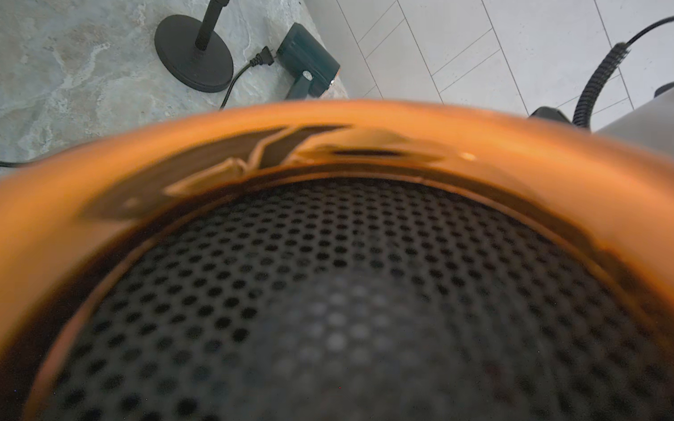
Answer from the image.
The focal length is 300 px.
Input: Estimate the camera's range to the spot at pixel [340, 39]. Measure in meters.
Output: About 0.763 meters.
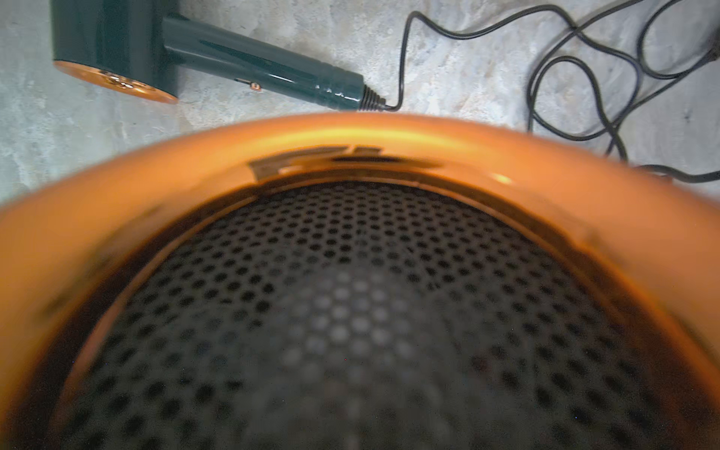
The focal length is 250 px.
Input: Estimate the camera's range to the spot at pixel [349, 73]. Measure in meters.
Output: About 0.232 meters.
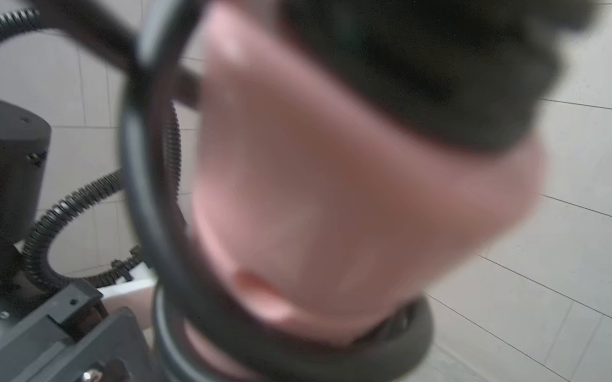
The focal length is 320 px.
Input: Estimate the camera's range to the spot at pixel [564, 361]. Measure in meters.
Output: About 0.486 meters.
